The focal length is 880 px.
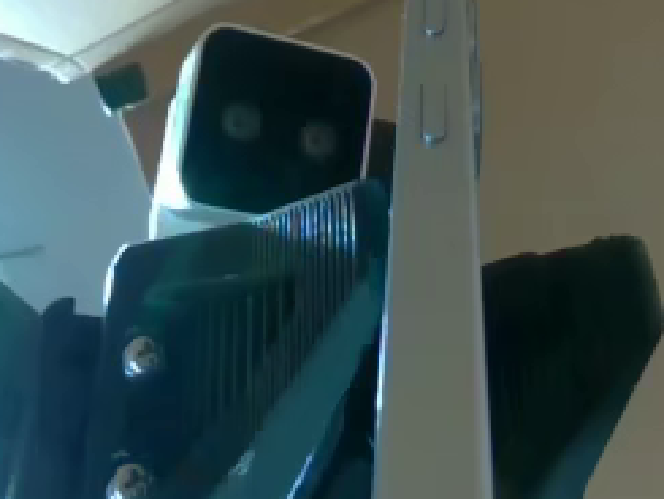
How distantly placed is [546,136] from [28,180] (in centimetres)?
255.4

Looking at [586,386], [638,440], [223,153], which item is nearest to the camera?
[586,386]

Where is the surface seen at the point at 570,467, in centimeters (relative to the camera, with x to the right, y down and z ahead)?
(3.2, 2.9, 11.7)

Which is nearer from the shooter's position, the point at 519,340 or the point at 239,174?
the point at 519,340

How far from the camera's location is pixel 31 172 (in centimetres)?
304.5

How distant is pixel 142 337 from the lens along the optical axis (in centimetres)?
14.1

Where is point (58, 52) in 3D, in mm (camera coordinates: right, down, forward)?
(-311, -227, 1033)

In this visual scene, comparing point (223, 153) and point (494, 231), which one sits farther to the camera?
point (494, 231)

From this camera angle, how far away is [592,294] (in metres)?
0.118

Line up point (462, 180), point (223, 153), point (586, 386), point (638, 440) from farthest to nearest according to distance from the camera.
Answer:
1. point (638, 440)
2. point (223, 153)
3. point (586, 386)
4. point (462, 180)

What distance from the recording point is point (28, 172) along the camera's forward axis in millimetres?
3048

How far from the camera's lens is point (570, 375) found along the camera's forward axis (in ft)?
0.386

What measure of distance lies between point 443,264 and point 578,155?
29.19 inches

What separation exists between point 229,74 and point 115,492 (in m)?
0.099

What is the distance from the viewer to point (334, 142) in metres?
0.203

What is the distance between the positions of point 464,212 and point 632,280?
1.41 inches

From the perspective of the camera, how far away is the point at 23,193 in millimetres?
3057

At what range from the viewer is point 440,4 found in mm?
120

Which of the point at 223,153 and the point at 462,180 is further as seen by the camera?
the point at 223,153

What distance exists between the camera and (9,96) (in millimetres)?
3056

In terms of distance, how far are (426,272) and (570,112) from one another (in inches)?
29.42

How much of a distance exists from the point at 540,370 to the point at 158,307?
60 mm

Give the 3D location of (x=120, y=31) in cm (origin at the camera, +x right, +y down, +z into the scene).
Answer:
(-23.8, -25.0, 101.5)
